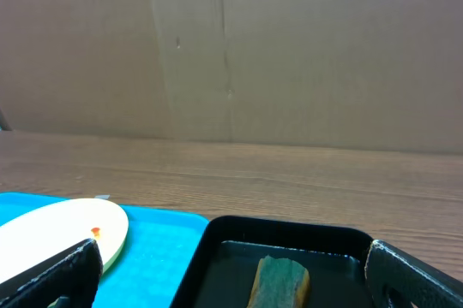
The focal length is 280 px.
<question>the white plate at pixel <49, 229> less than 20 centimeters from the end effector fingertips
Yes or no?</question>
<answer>no</answer>
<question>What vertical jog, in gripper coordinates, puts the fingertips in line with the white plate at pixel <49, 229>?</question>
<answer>down by 18.9 centimeters</answer>
